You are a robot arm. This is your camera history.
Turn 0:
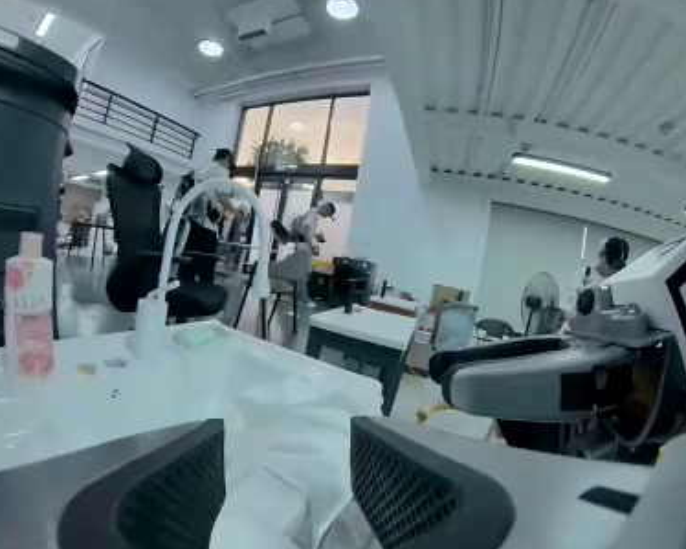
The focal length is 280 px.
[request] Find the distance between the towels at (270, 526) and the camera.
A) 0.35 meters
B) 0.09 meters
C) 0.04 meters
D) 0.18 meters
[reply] D) 0.18 meters
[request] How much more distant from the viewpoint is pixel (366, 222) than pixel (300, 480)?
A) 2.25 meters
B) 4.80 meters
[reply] B) 4.80 meters
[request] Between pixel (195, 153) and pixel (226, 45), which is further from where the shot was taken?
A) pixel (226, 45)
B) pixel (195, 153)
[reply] B) pixel (195, 153)
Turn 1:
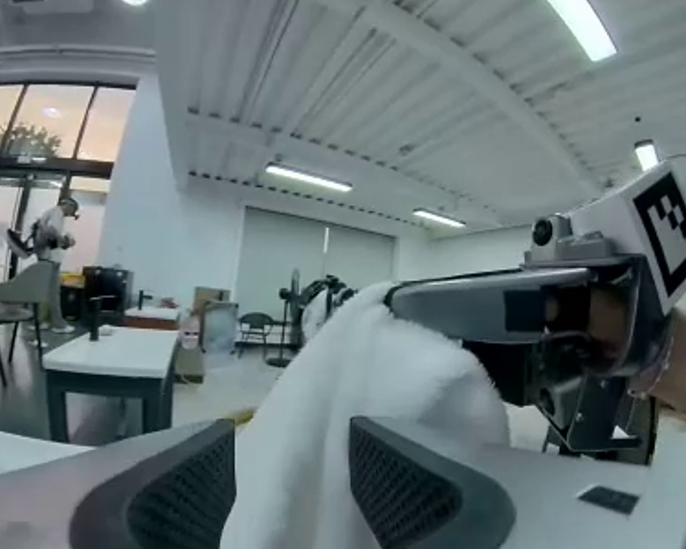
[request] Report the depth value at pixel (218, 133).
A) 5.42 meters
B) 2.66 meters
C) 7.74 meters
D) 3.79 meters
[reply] B) 2.66 meters
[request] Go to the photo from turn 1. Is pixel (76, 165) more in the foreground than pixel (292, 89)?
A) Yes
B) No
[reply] B) No
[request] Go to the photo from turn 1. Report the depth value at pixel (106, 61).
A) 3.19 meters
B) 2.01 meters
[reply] A) 3.19 meters
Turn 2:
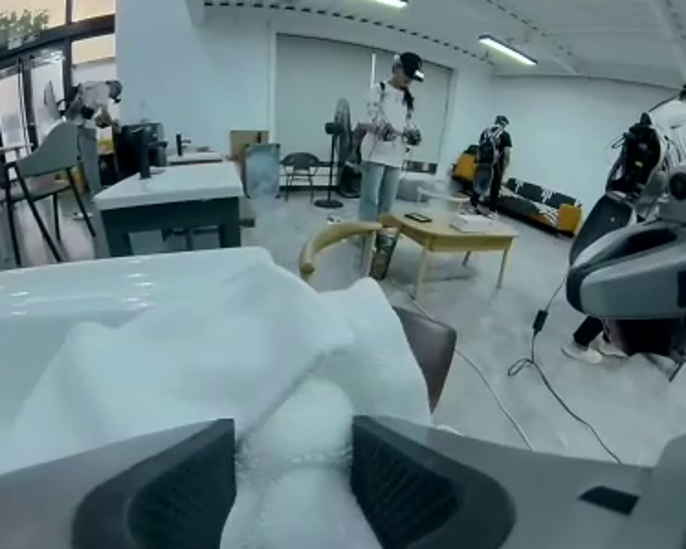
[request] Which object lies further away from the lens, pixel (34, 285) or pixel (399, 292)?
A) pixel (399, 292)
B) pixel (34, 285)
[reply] A) pixel (399, 292)
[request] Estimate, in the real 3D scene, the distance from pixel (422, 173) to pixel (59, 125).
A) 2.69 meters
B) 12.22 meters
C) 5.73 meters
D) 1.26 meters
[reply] C) 5.73 meters
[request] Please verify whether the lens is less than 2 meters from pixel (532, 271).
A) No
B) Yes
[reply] A) No
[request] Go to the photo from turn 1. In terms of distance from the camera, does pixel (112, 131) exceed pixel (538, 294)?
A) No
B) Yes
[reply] B) Yes
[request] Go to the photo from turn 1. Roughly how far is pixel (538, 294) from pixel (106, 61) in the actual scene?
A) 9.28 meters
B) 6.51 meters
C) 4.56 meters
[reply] B) 6.51 meters
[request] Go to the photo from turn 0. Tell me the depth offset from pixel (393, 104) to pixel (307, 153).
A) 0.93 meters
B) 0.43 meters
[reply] A) 0.93 meters
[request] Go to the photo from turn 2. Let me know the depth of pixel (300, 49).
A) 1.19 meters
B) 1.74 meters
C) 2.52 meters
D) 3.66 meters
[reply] D) 3.66 meters
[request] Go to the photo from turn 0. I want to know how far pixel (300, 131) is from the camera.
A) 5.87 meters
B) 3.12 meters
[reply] A) 5.87 meters
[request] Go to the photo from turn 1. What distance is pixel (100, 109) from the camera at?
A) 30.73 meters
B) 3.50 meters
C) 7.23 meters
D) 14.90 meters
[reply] B) 3.50 meters
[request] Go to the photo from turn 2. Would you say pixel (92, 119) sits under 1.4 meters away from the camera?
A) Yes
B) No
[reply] B) No
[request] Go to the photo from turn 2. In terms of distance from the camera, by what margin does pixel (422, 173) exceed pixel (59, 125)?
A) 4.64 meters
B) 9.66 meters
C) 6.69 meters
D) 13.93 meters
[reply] A) 4.64 meters
